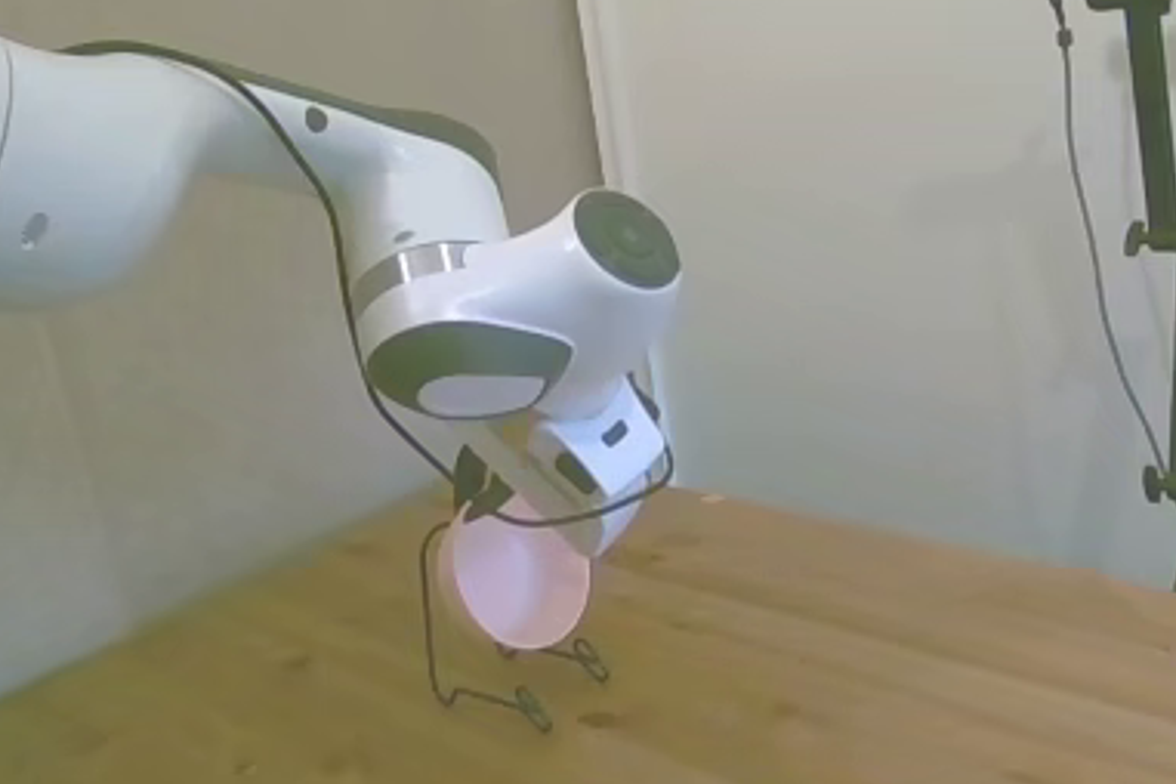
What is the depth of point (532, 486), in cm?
81.9
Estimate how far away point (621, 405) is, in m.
0.777
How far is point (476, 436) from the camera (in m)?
0.829
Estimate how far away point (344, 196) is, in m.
0.679
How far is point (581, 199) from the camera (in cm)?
66.4
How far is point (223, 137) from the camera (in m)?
0.600
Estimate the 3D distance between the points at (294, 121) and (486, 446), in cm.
28.3
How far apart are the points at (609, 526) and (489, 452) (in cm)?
10.7
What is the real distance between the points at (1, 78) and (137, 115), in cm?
6.0
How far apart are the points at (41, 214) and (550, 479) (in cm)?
40.0
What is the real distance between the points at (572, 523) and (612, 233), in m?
0.244
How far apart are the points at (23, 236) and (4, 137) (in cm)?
3.8
